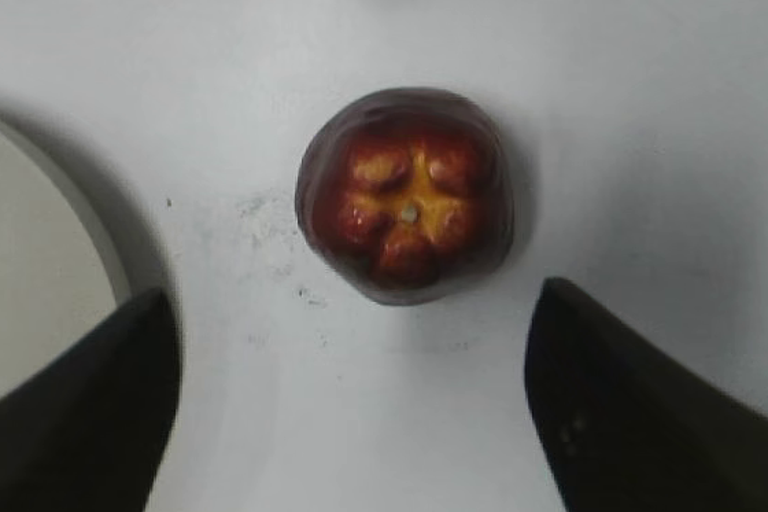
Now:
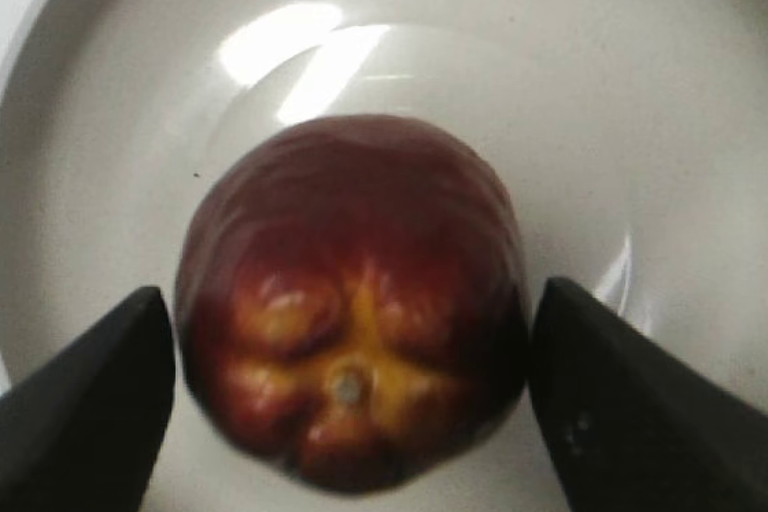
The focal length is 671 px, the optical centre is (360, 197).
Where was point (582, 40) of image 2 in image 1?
out of view
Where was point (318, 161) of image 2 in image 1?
moved
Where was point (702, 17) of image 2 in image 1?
[3, 184]
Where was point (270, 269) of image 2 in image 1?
moved
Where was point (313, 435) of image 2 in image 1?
moved
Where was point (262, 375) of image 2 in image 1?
moved
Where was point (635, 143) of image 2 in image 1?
[17, 264]
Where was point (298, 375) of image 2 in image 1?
moved
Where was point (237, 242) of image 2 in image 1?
moved
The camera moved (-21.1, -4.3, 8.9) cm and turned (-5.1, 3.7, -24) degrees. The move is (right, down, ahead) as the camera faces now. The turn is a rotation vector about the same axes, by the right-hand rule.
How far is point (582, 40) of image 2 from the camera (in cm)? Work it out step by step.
Same point in image 1: out of view, so can't triangulate
Estimated depth ≈ 16.4 cm
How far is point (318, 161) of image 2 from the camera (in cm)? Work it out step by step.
Same point in image 1: it moved, so can't triangulate
Estimated depth ≈ 11.2 cm
